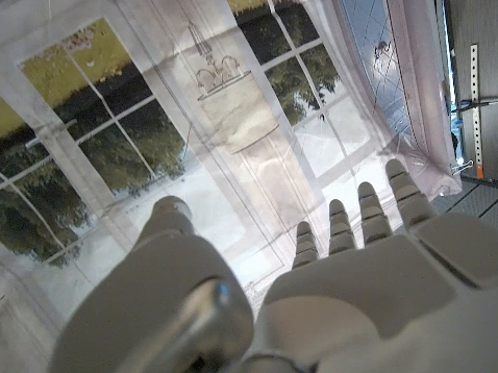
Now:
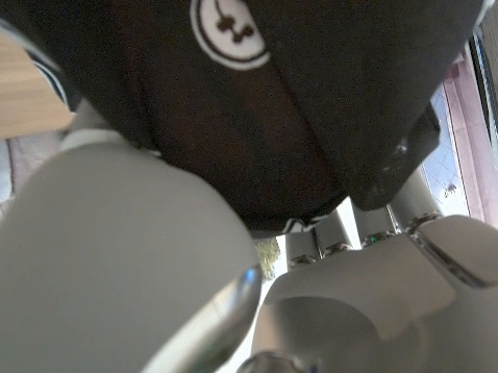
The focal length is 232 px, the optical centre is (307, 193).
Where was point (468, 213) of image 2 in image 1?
[400, 75]
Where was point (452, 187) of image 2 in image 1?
[383, 44]
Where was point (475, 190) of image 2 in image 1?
[406, 44]
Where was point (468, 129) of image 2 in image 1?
out of view
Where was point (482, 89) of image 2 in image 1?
out of view
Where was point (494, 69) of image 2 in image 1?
out of view
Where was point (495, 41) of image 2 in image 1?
out of view
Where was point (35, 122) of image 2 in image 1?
out of view
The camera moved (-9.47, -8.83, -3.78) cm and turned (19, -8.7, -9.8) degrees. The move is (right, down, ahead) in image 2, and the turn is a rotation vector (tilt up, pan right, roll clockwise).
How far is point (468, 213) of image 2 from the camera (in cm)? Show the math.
Match in image 1: (400, 75)
Lens distortion: small, but non-square pixels can throw off triangulation
Estimated depth ≈ 69.8 cm
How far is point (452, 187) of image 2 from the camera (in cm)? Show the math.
Match in image 1: (383, 44)
Lens distortion: small, but non-square pixels can throw off triangulation
Estimated depth ≈ 69.5 cm
